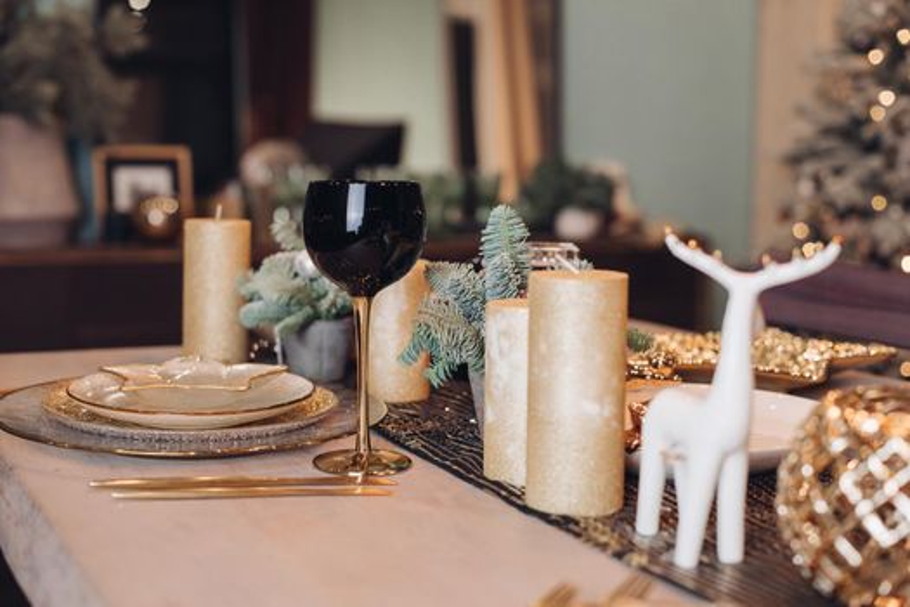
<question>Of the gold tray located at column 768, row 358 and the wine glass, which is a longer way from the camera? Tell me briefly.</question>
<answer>It's the gold tray.</answer>
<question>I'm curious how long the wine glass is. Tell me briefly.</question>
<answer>Estimated 22 centimeters.</answer>
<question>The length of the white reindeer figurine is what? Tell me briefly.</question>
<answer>I'd guess 21 centimeters.</answer>
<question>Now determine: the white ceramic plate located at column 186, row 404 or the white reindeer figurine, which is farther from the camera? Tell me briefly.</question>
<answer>Looks like the white ceramic plate.</answer>
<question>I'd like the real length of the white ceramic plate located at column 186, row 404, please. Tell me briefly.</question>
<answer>Maybe 20 centimeters.</answer>
